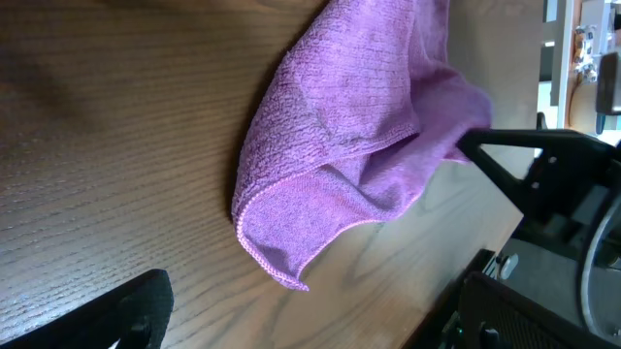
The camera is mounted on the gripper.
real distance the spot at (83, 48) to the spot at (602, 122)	50.2 in.
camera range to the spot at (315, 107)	8.4 in.
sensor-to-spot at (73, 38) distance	5.1 in.
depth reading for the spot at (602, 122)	37.3 in.
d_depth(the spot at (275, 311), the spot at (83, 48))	3.8 in.
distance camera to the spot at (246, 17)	7.3 in.
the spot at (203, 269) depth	7.3 in.
